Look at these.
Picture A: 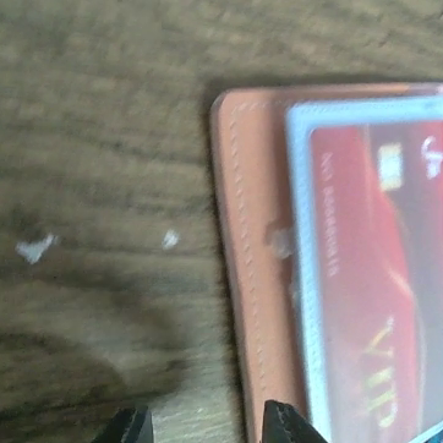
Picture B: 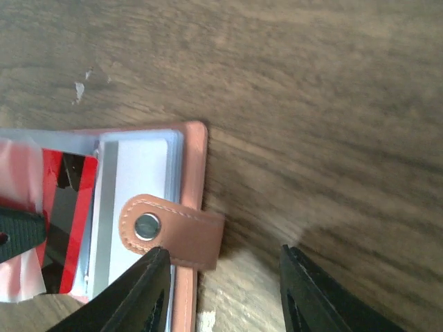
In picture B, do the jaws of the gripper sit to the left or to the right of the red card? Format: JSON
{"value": "right"}

